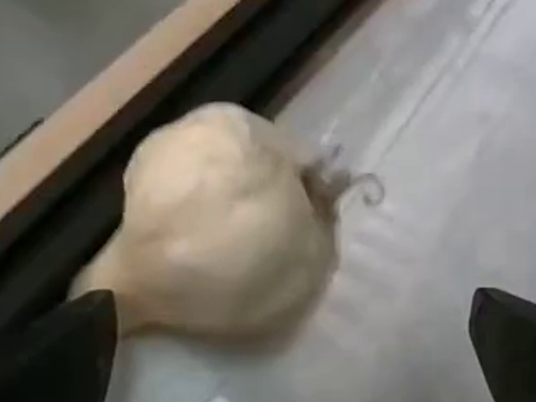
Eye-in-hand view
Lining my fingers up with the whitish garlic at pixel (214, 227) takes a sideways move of 15 mm to the left.
